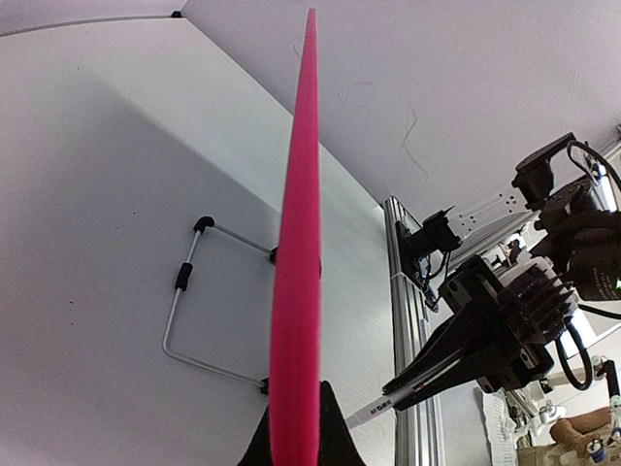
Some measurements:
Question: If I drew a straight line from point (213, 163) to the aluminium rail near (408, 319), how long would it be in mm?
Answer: 408 millimeters

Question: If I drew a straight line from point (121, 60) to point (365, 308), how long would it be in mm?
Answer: 520 millimeters

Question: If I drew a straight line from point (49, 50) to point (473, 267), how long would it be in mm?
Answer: 508 millimeters

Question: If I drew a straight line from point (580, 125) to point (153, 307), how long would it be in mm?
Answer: 982 millimeters

